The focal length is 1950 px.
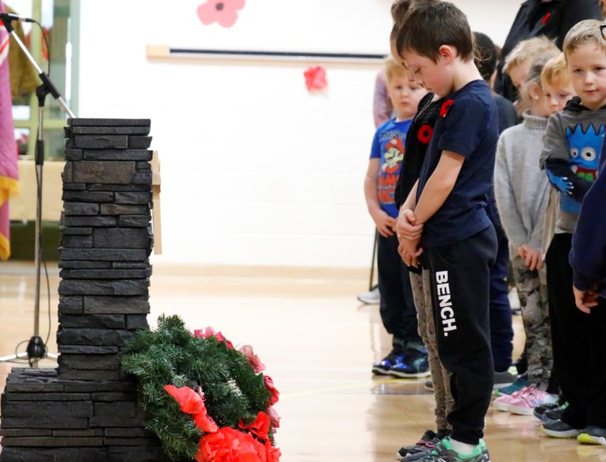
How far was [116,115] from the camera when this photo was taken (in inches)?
591

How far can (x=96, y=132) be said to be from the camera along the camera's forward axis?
15.2 feet

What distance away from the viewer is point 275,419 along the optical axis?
16.0 ft

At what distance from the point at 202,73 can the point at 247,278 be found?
1637 millimetres

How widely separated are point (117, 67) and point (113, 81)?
0.37 ft

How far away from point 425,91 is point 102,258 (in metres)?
2.84

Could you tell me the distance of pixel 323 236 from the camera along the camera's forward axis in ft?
50.6

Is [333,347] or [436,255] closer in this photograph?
[436,255]

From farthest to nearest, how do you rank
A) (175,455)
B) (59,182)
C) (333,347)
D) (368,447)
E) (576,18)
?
1. (59,182)
2. (333,347)
3. (576,18)
4. (368,447)
5. (175,455)

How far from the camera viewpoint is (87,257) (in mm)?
4604

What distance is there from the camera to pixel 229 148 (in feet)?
50.3

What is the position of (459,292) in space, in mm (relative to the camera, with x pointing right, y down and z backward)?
(371, 146, -4612)

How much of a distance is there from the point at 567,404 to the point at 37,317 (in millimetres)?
2235

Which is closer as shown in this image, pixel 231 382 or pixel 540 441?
pixel 231 382

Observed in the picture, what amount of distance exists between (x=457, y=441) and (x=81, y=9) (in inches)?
423

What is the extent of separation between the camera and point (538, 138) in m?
6.48

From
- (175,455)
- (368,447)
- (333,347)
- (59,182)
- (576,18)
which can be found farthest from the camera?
(59,182)

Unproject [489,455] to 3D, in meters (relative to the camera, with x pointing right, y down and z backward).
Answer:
(0.50, 0.61, -5.26)

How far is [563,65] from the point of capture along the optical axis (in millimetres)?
6064

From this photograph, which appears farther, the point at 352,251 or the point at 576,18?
the point at 352,251

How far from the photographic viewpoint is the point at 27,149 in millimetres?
16479

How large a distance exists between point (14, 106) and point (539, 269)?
418 inches

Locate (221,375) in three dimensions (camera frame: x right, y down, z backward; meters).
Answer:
(-0.20, 0.35, -4.68)
